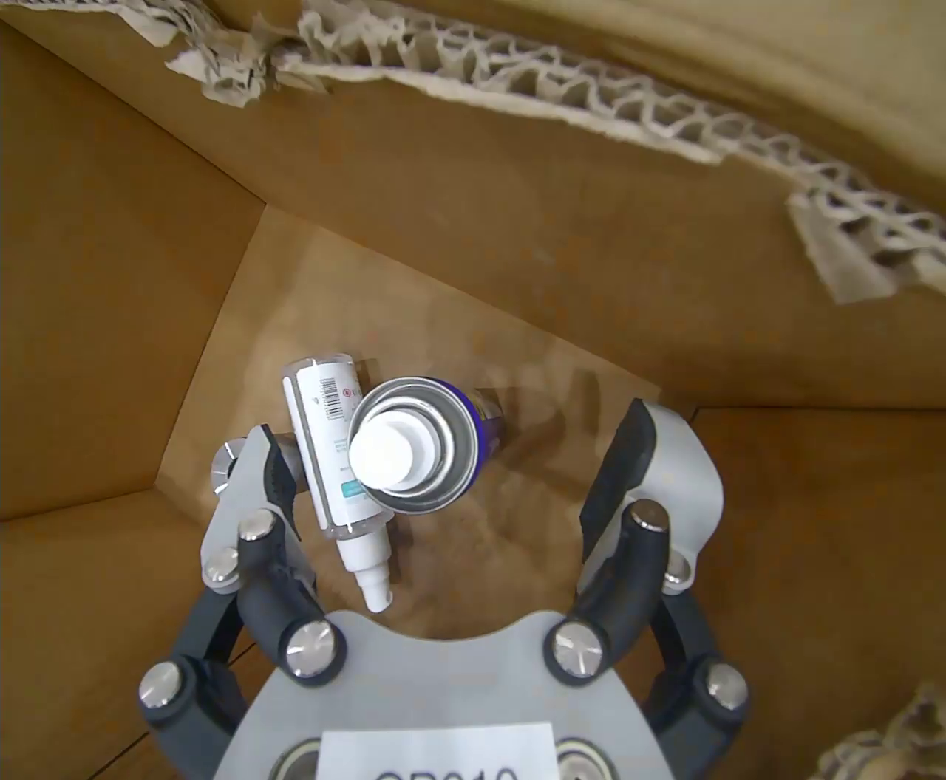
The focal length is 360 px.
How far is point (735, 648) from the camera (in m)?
0.101
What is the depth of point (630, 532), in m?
0.072
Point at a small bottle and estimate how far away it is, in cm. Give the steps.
Position in the image: (331, 452)
Edges: (314, 358), (379, 610)
Size in pixels = √((379 - 314)² + (610 - 358)²) = 260 px
Physical size ≈ 14.0 cm
Depth = focal length × physical size / size in pixels = 360 × 14.0 / 260 = 19.4 cm
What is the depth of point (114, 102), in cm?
14.4
